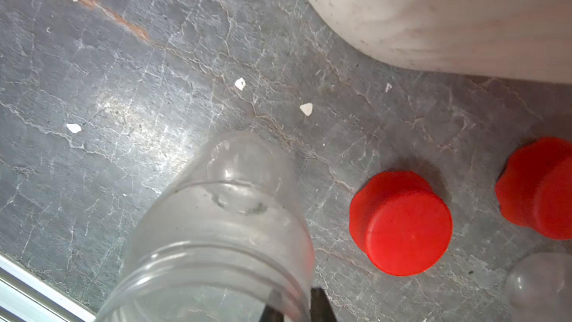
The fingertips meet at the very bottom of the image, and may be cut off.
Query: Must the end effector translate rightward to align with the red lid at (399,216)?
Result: Yes
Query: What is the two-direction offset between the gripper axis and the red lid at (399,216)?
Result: Right 72mm, down 25mm
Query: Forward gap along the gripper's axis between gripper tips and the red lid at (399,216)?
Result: 82mm
